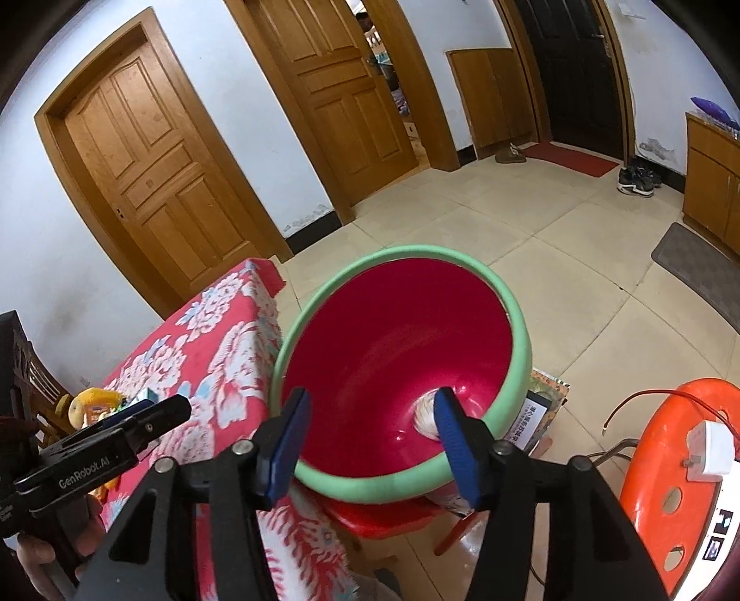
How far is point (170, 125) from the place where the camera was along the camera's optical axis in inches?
41.75

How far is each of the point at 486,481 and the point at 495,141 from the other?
7.792ft

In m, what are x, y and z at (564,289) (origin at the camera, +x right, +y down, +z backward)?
(0.656, -0.107, -0.795)

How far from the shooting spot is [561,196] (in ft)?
3.76

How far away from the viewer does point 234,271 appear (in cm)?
43.2

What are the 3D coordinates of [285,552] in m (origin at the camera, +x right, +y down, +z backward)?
(-0.049, 0.134, -0.118)

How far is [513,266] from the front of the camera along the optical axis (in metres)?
0.96

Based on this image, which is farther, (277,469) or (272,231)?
(272,231)

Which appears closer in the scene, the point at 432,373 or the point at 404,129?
the point at 432,373

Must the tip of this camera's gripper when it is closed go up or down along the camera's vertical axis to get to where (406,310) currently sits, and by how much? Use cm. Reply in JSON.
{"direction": "up", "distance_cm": 4.9}

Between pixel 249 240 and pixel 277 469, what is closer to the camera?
pixel 277 469

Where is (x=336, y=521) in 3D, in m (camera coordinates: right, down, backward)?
(-0.027, 0.161, -0.186)

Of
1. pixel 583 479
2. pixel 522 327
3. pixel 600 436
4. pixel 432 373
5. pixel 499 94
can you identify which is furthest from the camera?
pixel 499 94

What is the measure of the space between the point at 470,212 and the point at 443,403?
143.1 centimetres

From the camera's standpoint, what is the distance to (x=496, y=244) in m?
1.08

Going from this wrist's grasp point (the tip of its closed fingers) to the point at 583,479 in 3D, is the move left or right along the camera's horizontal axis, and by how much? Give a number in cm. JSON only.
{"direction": "right", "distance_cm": 6.2}

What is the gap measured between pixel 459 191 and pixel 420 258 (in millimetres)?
1503

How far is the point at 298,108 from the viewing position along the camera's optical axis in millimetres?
1197

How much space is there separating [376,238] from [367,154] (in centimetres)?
83.1

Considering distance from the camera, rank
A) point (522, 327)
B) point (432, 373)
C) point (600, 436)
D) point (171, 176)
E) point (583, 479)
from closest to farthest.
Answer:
point (583, 479), point (522, 327), point (432, 373), point (600, 436), point (171, 176)

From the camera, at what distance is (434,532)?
1.609 ft

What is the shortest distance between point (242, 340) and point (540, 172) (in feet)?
6.25

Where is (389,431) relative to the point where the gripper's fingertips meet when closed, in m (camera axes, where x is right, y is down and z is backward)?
(0.027, 0.130, -0.279)

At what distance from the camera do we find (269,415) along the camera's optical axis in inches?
8.34

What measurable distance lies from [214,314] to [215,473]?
1.123 ft

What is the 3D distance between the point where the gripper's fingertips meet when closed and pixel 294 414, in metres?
0.04

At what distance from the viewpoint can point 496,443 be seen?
7.9 cm
